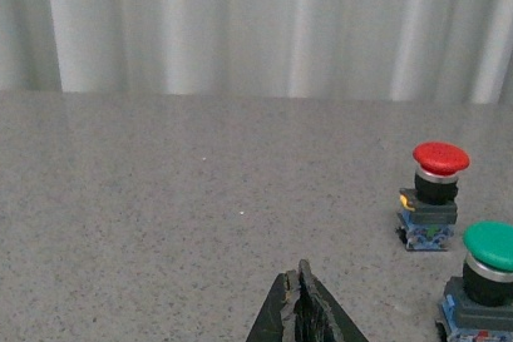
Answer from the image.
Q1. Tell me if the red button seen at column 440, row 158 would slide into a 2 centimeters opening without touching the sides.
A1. no

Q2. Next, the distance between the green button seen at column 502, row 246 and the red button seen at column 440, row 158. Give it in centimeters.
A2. roughly 9.9 centimeters

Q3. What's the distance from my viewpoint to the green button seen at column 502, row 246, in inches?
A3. Looks like 9.8 inches.

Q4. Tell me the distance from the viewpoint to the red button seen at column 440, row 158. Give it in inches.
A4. Estimated at 13.2 inches.

